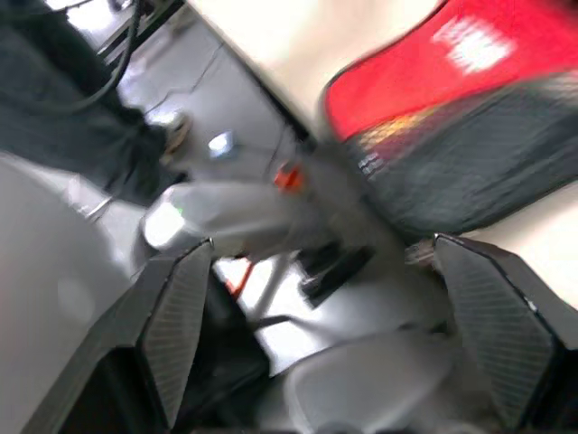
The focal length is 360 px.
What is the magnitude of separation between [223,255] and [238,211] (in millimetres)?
58

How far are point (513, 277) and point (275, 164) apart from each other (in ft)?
3.467

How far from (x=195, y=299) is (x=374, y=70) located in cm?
19.4

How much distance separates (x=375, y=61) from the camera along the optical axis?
0.226m

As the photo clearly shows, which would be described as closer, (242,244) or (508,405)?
(508,405)

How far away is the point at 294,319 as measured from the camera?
92.6 cm

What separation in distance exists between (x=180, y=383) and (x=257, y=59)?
25.8 centimetres

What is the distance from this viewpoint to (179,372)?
0.245 ft

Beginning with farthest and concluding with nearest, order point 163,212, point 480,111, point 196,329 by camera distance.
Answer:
point 163,212
point 480,111
point 196,329

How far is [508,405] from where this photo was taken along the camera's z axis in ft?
0.235

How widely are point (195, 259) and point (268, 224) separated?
0.395 m

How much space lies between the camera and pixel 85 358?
0.059 m

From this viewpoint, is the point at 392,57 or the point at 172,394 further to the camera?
the point at 392,57

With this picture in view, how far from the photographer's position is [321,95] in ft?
0.762

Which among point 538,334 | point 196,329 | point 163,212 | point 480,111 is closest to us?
point 538,334

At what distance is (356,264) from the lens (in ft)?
2.800

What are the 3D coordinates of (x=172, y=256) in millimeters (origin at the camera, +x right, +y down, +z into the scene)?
(-27, 10, 87)

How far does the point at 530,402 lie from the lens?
0.220 feet

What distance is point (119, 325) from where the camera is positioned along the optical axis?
0.211 ft

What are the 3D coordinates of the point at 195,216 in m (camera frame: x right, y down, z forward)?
(-0.095, 0.000, 0.383)

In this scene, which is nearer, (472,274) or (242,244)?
(472,274)

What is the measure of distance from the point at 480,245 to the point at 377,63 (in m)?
0.172

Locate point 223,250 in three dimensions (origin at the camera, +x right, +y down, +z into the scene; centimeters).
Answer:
(-7.3, 4.0, 42.6)
